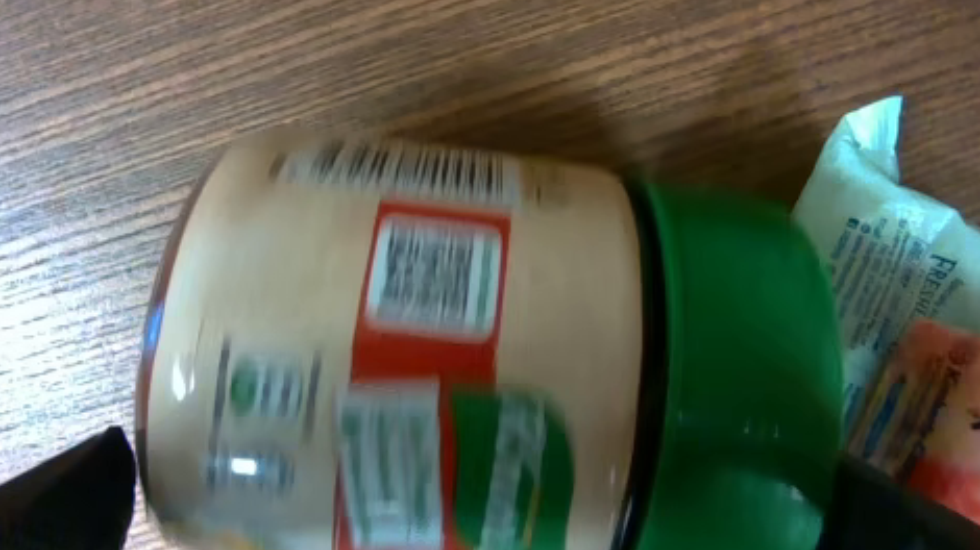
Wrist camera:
Query: Estimate how far the jar sits to the left or right of the gripper tips. Measure in mm. Roughly is fine.
Result: 4mm right
Query: How far should the fingers shift up or down, in the wrist frame, to be in line with the jar? Measure in mm. Roughly is fine.
Result: 23mm up
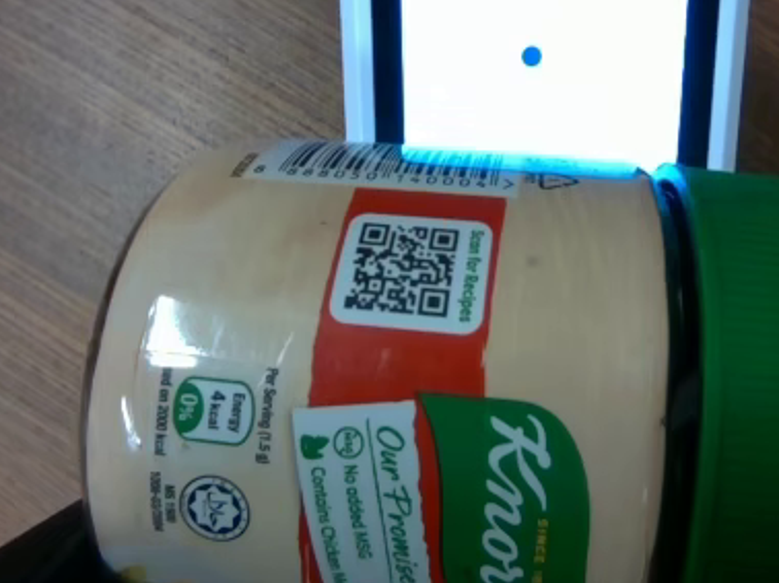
Query: Estimate how far the jar sits to the left or right of the gripper tips. Measure in mm. Roughly is fine.
Result: 4mm right
Query: How far should the fingers shift up or down, in the wrist frame, to be in line with the jar? Measure in mm. Roughly is fine.
Result: 34mm up
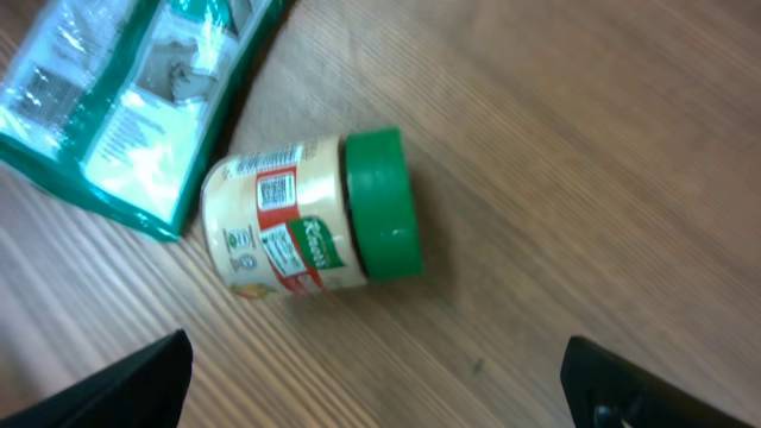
Query: Estimate how far the mint-green sachet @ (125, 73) sits to the left or right of the gripper tips. Measure in mm. Roughly is fine.
Result: 145mm left
Query: How far should the fingers shift up or down, in the wrist frame, to be in line with the mint-green sachet? Measure in mm. Roughly is fine.
Result: 53mm up
